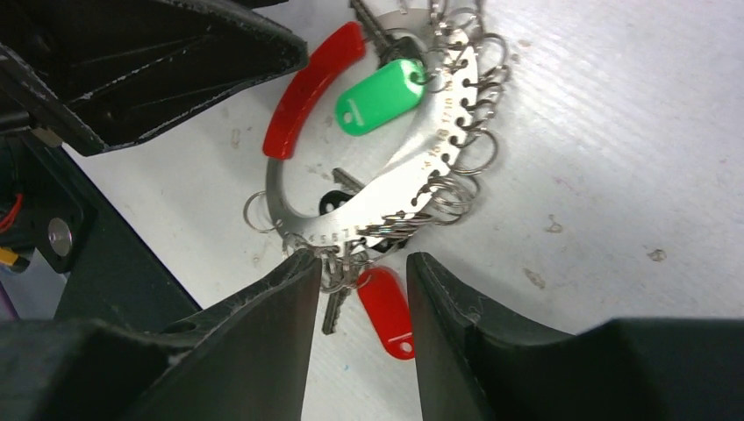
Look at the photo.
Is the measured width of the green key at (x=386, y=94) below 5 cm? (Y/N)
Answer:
Y
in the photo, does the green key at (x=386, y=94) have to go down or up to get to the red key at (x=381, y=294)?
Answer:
down
